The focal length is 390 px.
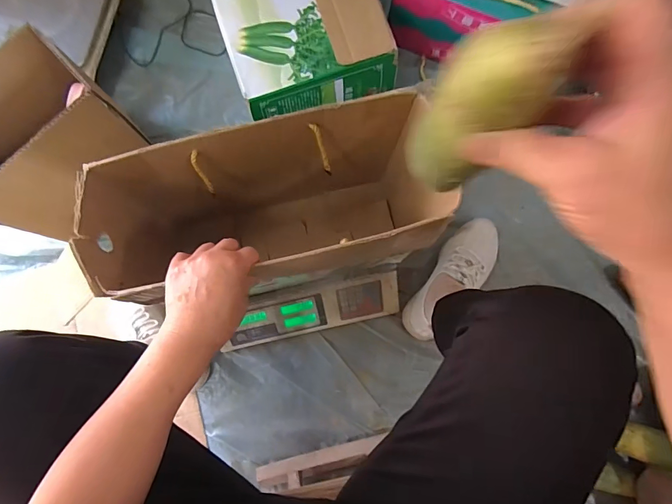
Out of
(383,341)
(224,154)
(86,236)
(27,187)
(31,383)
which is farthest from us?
(383,341)

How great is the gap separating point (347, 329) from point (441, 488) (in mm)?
403

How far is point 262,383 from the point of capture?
701 millimetres

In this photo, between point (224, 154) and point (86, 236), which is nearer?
point (86, 236)

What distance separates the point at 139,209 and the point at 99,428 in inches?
10.81

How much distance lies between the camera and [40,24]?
2.253 feet

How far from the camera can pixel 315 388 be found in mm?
708

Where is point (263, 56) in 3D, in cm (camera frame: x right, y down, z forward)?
(-12.4, -32.3, 65.6)

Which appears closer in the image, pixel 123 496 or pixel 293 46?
pixel 123 496

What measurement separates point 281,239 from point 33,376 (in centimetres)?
40.8

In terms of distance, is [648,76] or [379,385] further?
[379,385]

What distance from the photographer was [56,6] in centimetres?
72.3

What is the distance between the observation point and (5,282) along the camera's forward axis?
74.9 centimetres

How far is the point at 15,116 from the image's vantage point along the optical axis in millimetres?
577

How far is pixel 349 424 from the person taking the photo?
703 mm

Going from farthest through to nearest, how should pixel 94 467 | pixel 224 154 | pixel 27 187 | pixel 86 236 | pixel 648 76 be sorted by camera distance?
pixel 27 187, pixel 224 154, pixel 86 236, pixel 94 467, pixel 648 76

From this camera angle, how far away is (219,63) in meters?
0.825

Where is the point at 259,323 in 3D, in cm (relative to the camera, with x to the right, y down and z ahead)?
(-13.8, 12.8, 66.8)

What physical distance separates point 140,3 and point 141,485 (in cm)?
98.5

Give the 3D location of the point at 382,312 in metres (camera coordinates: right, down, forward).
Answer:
(0.080, 0.112, 0.717)

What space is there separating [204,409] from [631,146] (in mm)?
714

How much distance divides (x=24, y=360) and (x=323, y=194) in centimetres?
46.0

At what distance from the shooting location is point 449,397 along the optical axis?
0.339m
